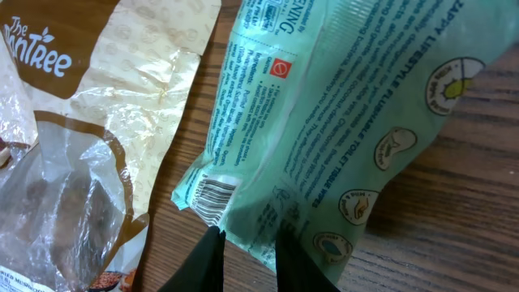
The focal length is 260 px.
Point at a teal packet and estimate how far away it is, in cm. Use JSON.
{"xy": [350, 71], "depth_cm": 7.0}
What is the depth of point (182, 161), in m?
0.13
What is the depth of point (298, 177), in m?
0.08
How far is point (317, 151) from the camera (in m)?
0.08
